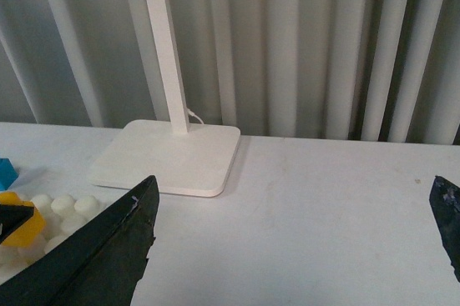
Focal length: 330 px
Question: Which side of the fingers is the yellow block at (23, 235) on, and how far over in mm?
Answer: 235mm to the left

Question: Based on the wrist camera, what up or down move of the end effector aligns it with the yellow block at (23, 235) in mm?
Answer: 192mm down

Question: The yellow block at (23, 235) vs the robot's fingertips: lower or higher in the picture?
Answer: lower

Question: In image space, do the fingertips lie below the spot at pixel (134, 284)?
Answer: no

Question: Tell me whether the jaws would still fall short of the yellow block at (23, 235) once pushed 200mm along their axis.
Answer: no

